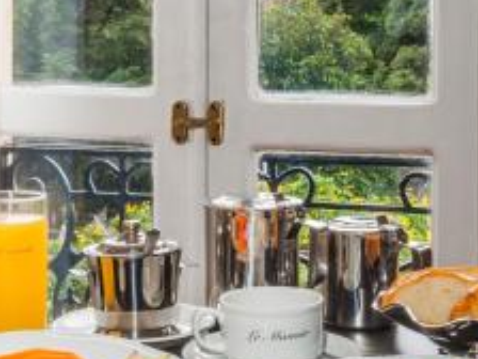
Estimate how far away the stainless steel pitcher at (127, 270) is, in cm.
125.0
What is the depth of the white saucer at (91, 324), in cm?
128.4
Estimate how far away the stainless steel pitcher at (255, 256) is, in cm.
134.5
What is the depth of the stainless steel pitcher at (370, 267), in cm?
131.9
